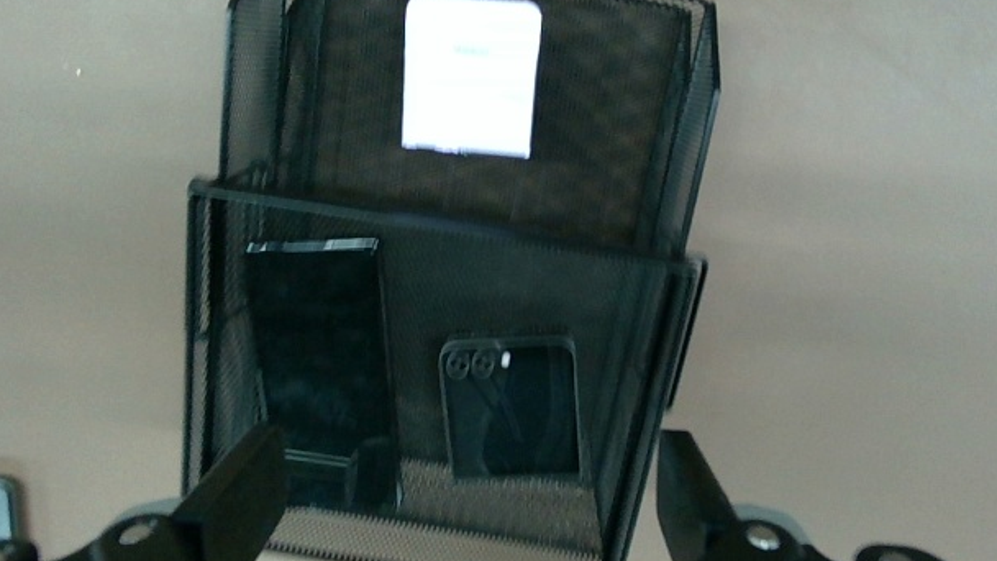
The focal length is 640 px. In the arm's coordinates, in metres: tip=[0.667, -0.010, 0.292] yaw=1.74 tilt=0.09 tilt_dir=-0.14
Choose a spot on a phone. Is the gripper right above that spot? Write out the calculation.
Phone: pixel (315, 292)
Going straight down, the gripper lands at: (511, 214)
Offset right in the image ≈ -0.108 m
Offset up in the image ≈ -0.023 m
Image right, in the arm's axes = (cos(yaw), sin(yaw)) = (cos(1.74), sin(1.74)) = (-0.168, 0.986)
Image up, in the arm's axes = (-sin(yaw), cos(yaw)) = (-0.986, -0.168)
Move = offset right × image right + offset up × image up = -0.108 × (-0.168, 0.986) + (-0.023) × (-0.986, -0.168) = (0.041, -0.103) m
Target = tip + move = (0.667, -0.010) + (0.041, -0.103) = (0.708, -0.113) m
Distance to move = √(0.041² + (-0.103)²) = 0.111 m
Lined up (within 0.02 m)? 0.111 ≥ 0.02, so no
